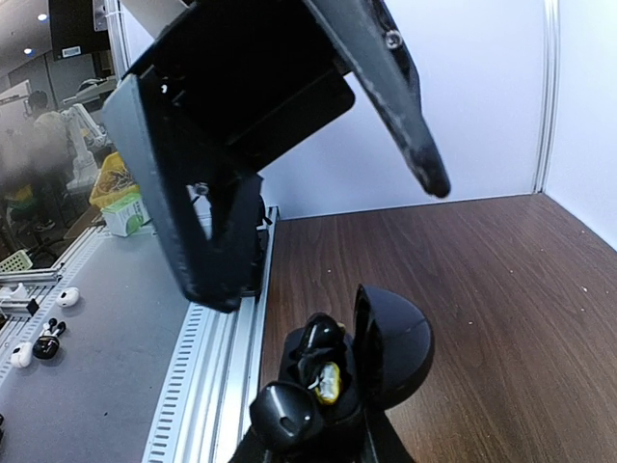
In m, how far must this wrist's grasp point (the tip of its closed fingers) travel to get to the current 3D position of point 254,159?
0.096

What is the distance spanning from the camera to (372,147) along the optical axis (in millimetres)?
692

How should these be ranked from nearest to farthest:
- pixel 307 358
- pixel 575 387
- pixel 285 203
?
1. pixel 307 358
2. pixel 575 387
3. pixel 285 203

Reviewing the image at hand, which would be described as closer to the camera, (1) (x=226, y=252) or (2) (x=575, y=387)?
(1) (x=226, y=252)

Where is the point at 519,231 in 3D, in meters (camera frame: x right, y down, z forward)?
(0.422, 0.005, 0.580)

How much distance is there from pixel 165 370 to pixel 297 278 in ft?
0.848

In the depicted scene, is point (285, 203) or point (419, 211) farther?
point (285, 203)

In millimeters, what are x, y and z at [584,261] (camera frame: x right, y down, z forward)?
(513, 62, 468)

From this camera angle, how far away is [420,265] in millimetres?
531

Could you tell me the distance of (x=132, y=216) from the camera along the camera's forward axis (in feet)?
2.431

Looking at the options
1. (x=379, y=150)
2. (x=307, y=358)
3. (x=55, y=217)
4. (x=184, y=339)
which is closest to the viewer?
(x=307, y=358)

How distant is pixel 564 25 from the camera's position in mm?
517

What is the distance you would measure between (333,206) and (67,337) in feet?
2.018

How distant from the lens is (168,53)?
3.46 inches

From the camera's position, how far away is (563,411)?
0.843 ft

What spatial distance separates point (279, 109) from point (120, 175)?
3.289ft

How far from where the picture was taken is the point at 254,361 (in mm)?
394

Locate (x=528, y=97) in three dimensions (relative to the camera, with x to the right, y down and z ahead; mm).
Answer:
(543, -331, 654)

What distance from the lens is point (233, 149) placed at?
0.407 feet

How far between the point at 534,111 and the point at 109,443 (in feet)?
3.485

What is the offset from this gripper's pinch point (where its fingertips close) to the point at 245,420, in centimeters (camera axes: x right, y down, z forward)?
(-7.8, 15.9, 22.7)

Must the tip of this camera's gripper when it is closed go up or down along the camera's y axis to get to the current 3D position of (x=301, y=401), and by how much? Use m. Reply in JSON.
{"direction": "up", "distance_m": 0.018}

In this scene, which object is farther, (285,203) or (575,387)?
(285,203)

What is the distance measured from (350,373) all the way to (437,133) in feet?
2.380

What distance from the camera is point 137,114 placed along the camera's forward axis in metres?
0.077

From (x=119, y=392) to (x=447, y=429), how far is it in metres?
0.408

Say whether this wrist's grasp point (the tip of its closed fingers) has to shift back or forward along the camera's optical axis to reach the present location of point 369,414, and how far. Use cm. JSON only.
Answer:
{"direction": "back", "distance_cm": 2.8}
